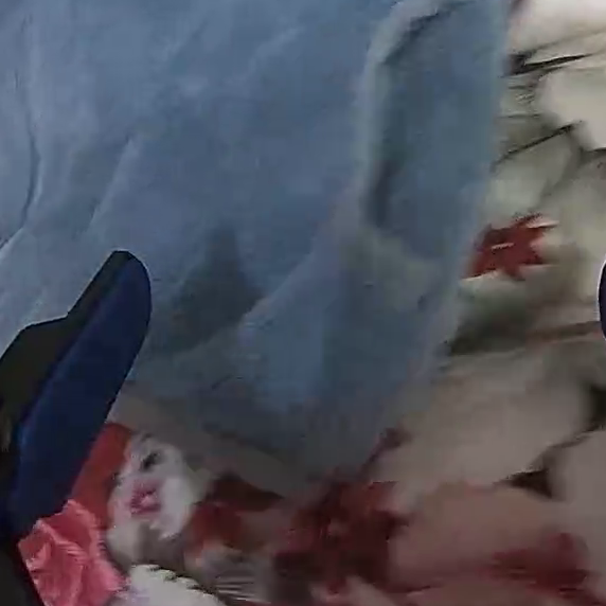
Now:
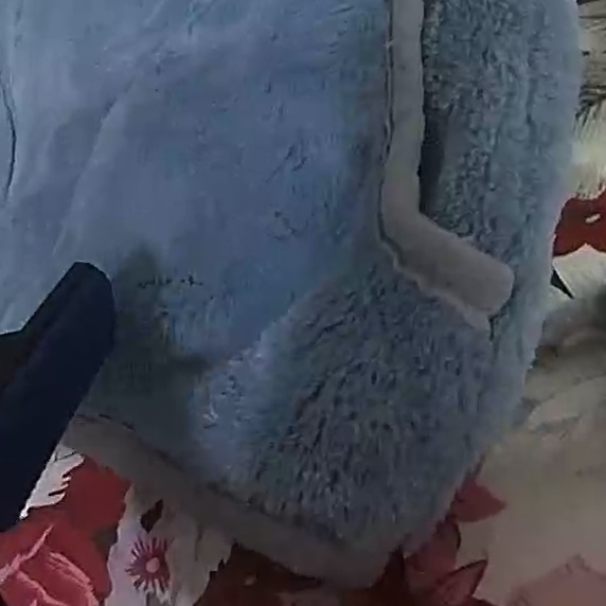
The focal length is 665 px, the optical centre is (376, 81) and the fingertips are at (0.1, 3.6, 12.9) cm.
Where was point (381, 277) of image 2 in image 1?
[344, 271]
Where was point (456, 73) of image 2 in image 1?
[408, 126]
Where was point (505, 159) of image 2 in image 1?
[441, 193]
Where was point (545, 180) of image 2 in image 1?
[469, 211]
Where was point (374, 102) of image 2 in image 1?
[345, 144]
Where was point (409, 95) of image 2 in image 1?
[372, 141]
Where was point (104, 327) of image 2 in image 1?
[142, 310]
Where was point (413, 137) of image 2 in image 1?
[374, 171]
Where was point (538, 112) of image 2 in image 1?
[468, 160]
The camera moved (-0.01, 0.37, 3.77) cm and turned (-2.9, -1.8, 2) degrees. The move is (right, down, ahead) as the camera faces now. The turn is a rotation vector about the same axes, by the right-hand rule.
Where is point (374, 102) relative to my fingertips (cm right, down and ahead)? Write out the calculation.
Same point in image 1: (345, 144)
Lens distortion: small
Corrected for the turn = (345, 144) rotated by (2.9, 1.8, -2) degrees = (368, 111)
Parallax in y = 111 − 102 = 9 px, too small to triangulate
Depth by eye ≈ 12.0 cm
Right of the camera = (x − centre x) × depth / focal length = (374 − 376) × 12.0 / 665 = 0.0 cm
Down from the camera = (y − centre y) × depth / focal length = (102 − 81) × 12.0 / 665 = 0.4 cm
From the fingertips = (right, down, depth) − fingertips = (0.0, 0.4, 12.0) − (0.1, 3.6, 12.9) = (-0.1, -3.2, -0.9) cm
Between the fingers? no
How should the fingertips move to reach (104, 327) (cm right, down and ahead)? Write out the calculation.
Same point in image 1: (142, 310)
Lens distortion: noticeable, but triangulation still works here
Corrected for the turn = (142, 310) rotated by (2.9, 1.8, -2) degrees = (176, 278)
Parallax in x = 176 − 104 = 72 px
Pixels from centre = 176 − 376 = -200 px
Depth = (focal length × move right − pixels from centre × move ahead) / parallax = (665 × (-0.01) − (-200) × 3.77) / 72 = (-6.65 − (-754)) / 72 = 747.35 / 72 = 10.4 cm
Right of the camera ≈ -4.8 cm
Down from the camera ≈ 4.3 cm
From the fingertips = (right, down, depth) − fingertips = (-4.8, 4.3, 10.4) − (0.1, 3.6, 12.9) = (-4.9, 0.7, -2.5) cm
Between the fingers? maybe
